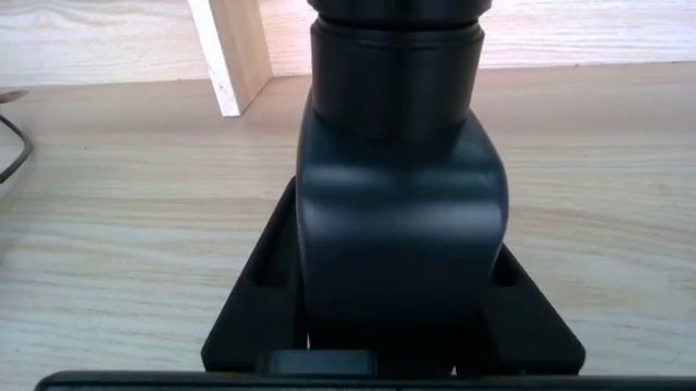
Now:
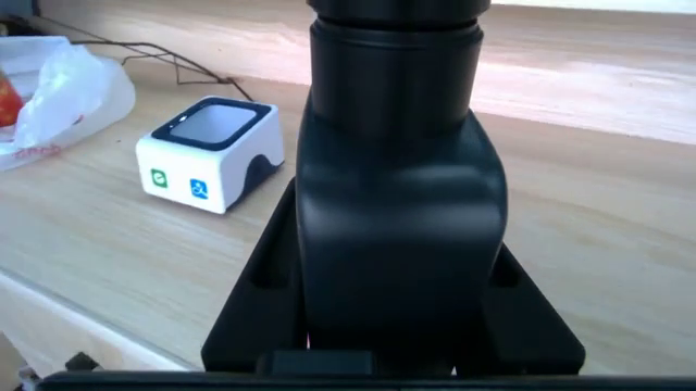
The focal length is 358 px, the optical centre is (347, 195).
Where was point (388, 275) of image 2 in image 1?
on the gripper
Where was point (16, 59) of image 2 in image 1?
out of view
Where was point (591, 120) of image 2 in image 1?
[515, 54]
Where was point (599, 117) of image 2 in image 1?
[526, 49]
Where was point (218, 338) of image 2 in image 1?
on the gripper
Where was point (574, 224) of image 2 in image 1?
[541, 254]
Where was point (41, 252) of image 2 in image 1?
out of view
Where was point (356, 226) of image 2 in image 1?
on the gripper
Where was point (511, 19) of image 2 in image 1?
out of view
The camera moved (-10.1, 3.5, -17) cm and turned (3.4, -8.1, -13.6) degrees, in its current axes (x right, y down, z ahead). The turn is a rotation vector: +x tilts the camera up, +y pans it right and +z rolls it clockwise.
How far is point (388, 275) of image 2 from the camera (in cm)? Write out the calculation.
In image 1: it moves with the camera, so can't triangulate
Depth: about 6.8 cm
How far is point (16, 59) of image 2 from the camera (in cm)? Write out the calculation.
In image 1: out of view, so can't triangulate
Depth: about 50.2 cm
